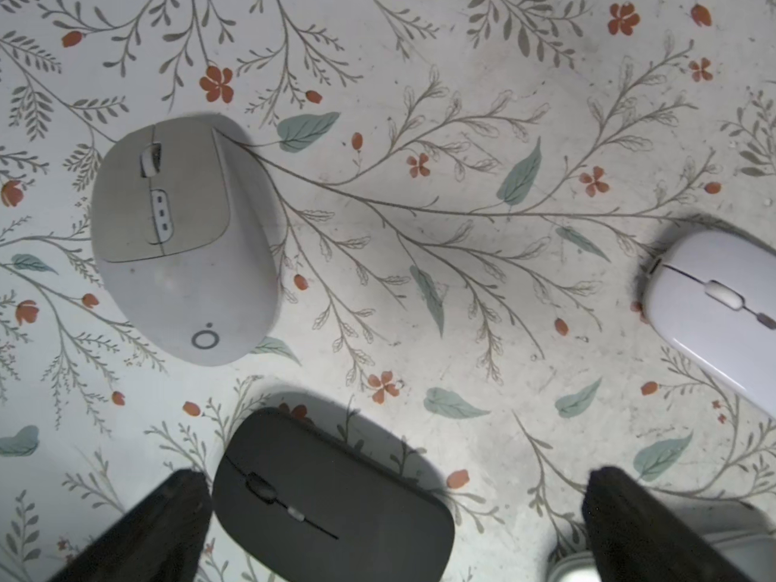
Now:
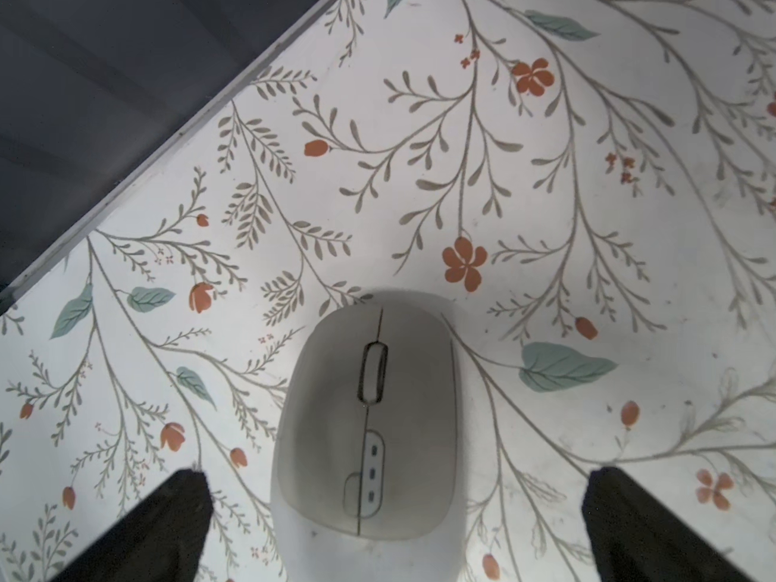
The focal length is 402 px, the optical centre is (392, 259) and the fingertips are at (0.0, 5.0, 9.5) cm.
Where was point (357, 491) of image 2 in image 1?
[153, 227]
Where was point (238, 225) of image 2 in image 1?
[25, 123]
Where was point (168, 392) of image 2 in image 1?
[10, 280]
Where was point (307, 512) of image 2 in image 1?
[122, 258]
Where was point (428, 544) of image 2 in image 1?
[222, 247]
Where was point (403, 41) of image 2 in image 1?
out of view
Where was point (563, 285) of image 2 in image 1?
[290, 73]
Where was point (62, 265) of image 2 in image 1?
out of view
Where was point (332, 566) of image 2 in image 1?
[157, 290]
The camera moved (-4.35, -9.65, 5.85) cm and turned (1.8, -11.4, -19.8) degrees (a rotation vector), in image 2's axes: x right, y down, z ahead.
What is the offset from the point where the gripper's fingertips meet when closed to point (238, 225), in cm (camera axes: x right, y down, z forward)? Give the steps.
Same point in image 1: (25, 123)
Lens distortion: small
With the camera's turn undone = (25, 123) rotated by (-1.8, 11.4, 19.8) degrees = (206, 66)
Shift in y = 66 - 225 = -159 px
Pixels from centre = 66 - 259 = -193 px
Depth = (focal length * move down - pixels from centre * move ahead) / shift = (402 * (-9.65) - (-193) * 5.85) / (-159) = (-3879.3 - (-1129.05)) / (-159) = -2750.25 / (-159) = 17.3 cm
Right of the camera = (x - centre x) * depth / focal length = (238 - 392) * 17.3 / 402 = -6.6 cm
Down from the camera = (y - centre y) * depth / focal length = (225 - 259) * 17.3 / 402 = -1.5 cm
From the fingertips = (right, down, depth) - fingertips = (-6.6, -1.5, 17.3) - (0.0, 5.0, 9.5) = (-6.6, -6.5, 7.8) cm
Would the fingertips close on that exact spot? no
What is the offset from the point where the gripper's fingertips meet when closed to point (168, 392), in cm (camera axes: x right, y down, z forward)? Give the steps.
Same point in image 1: (10, 280)
Lens distortion: small
With the camera's turn undone = (10, 280) rotated by (-1.8, 11.4, 19.8) degrees = (150, 189)
Shift in y = 189 - 392 = -203 px
Pixels from centre = 189 - 259 = -70 px
Depth = (focal length * move down - pixels from centre * move ahead) / shift = (402 * (-9.65) - (-70) * 5.85) / (-203) = (-3879.3 - (-409.5)) / (-203) = -3469.8 / (-203) = 17.1 cm
Right of the camera ~ -9.5 cm
Down from the camera ~ 5.3 cm
From the fingertips = (right, down, depth) - fingertips = (-9.5, 5.3, 17.1) - (0.0, 5.0, 9.5) = (-9.5, 0.3, 7.6) cm
Would the fingertips close on that exact spot? no
